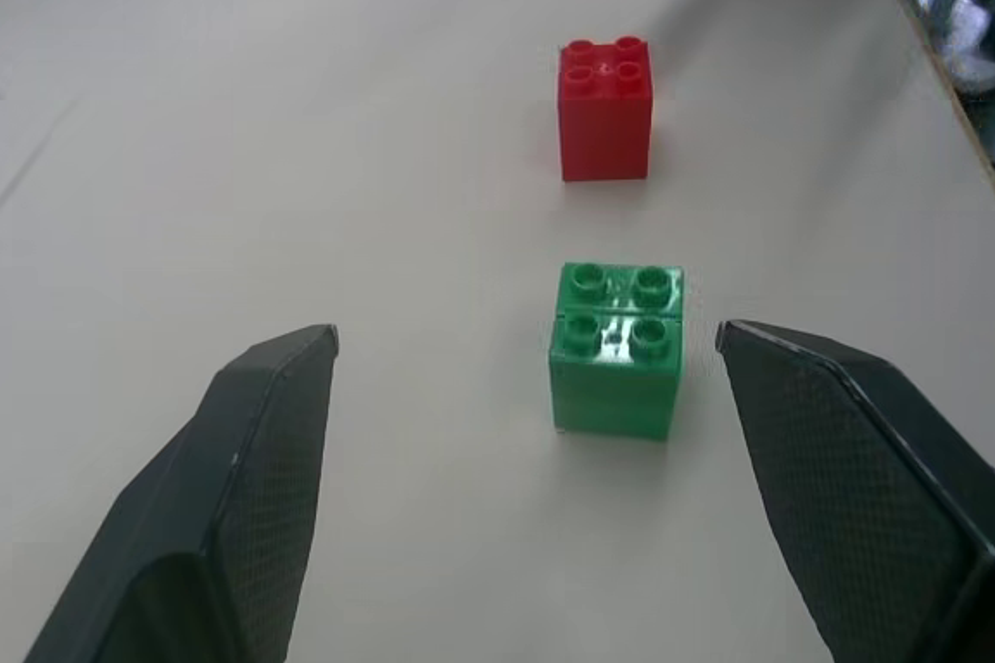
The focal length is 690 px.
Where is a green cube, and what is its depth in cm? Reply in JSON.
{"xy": [617, 346], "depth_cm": 16.9}
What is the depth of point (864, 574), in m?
0.068
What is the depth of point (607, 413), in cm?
18.0
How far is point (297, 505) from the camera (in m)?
0.078
